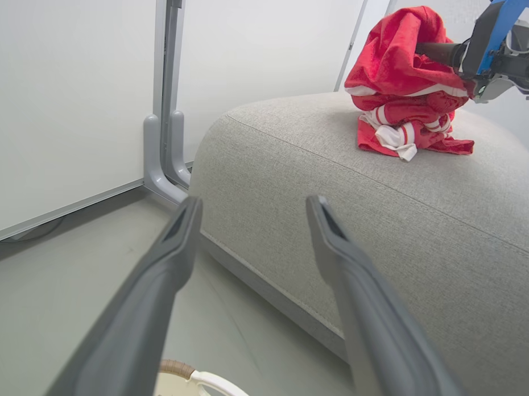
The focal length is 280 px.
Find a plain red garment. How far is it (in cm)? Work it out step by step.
Location: (408, 90)
Edge pixels: (400, 9), (415, 152)
Span in pixels = √((415 - 400)² + (152 - 9)²) = 144 px
Actual span ≈ 18.1 cm
Distance = focal length · actual span / span in pixels = 280 · 18.1 / 144 = 35.2 cm
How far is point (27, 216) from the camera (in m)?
0.499
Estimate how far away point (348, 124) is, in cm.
42.8
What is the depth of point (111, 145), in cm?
59.1
